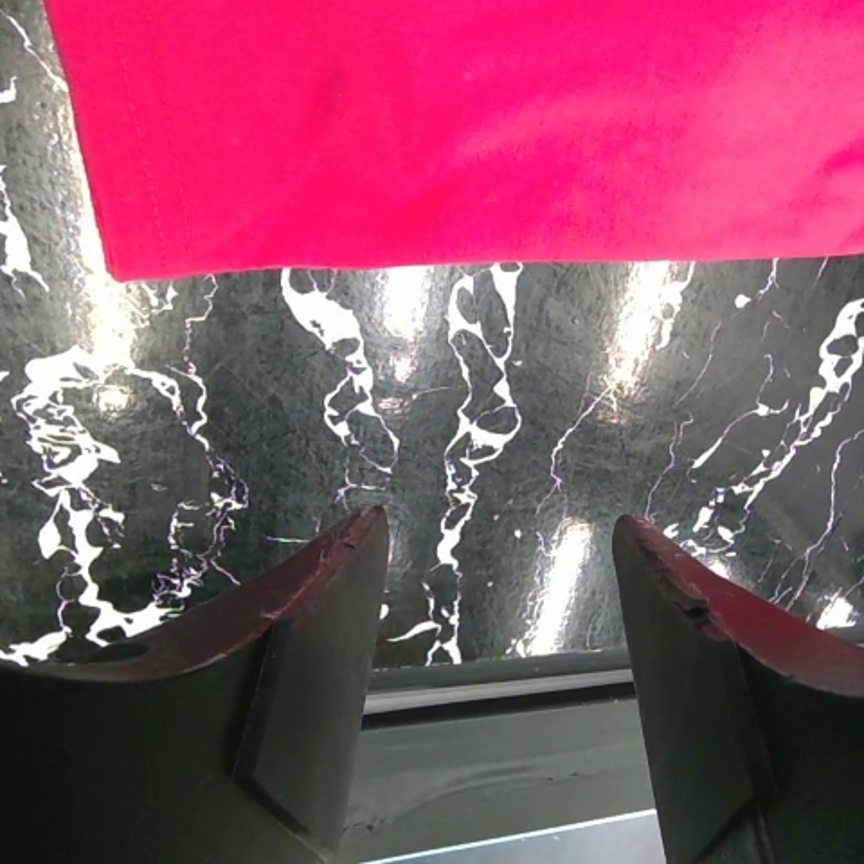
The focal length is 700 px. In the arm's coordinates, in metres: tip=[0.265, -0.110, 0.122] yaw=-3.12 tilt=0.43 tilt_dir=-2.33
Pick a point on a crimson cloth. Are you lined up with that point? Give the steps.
Crimson cloth: at (317, 134)
Spot straight below the gripper: (404, 324)
Offset right in the picture ≈ -0.023 m
Offset up in the picture ≈ 0.064 m
Picture right, in the arm's axes = (cos(yaw), sin(yaw)) = (cos(-3.12), sin(-3.12)) = (-1.000, -0.022)
Picture up, in the arm's axes = (-sin(yaw), cos(yaw)) = (0.022, -1.000)
Move = offset right × picture right + offset up × picture up = -0.023 × (-1.000, -0.022) + 0.064 × (0.022, -1.000) = (0.024, -0.063) m
Goal = tip + move = (0.265, -0.110) + (0.024, -0.063) = (0.289, -0.173) m
Length of the move = √(0.024² + (-0.063)²) = 0.067 m
Lined up (within 0.02 m)? 0.067 ≥ 0.02, so no
